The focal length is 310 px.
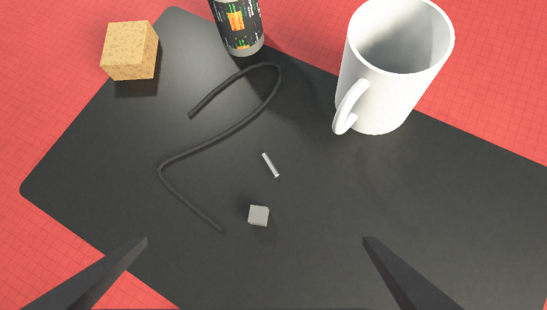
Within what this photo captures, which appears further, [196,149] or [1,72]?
[1,72]

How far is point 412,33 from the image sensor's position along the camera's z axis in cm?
29.7

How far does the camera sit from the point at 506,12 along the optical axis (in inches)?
15.13

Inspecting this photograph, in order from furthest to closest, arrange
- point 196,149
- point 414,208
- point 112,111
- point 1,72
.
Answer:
point 1,72 → point 112,111 → point 196,149 → point 414,208

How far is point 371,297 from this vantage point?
0.945 feet

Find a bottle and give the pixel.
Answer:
(236, 16)

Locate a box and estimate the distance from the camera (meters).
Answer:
(130, 50), 0.374 meters

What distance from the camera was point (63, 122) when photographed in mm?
387

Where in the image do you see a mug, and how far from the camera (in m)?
[393,48], 0.327 m

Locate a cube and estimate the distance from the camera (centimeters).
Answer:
[258,215], 30.7 centimeters

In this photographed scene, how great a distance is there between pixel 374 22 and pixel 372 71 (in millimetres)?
78

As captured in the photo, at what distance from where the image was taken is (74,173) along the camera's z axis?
36.1cm

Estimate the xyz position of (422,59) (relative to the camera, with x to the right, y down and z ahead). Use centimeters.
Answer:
(14.7, -9.4, 30.5)

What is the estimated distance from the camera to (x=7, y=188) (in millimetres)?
363

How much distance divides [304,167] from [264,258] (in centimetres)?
10.5

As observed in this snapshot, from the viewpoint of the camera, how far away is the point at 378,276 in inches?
11.57

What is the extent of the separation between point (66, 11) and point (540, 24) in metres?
0.629

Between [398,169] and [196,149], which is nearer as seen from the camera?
[398,169]

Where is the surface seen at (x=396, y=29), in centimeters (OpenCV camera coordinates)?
(12.1, -12.2, 30.3)

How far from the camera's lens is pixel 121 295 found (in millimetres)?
310

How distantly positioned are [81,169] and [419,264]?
0.382 m
